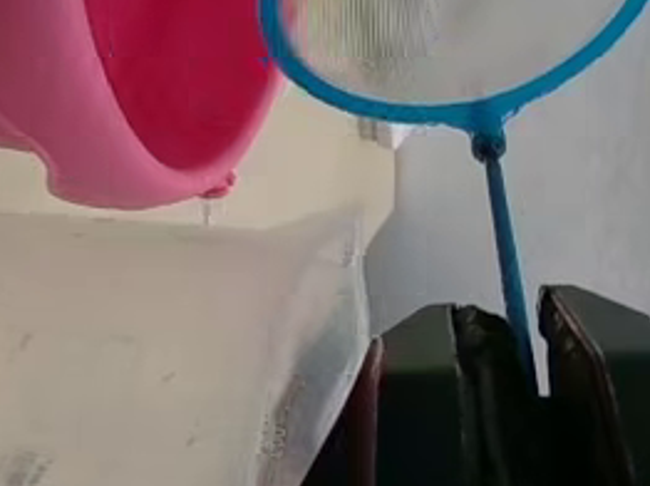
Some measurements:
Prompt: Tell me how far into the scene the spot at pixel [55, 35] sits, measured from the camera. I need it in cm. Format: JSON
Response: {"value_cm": 14.2}

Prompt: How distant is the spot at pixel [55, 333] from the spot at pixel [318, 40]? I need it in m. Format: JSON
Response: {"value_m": 0.088}

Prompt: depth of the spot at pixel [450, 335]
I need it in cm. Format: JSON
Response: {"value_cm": 8.0}

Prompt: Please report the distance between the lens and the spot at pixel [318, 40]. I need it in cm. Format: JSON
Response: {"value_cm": 16.1}

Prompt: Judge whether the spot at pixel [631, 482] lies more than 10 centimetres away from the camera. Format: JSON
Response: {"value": false}

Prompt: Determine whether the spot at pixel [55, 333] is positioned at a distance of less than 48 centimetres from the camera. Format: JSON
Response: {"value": true}

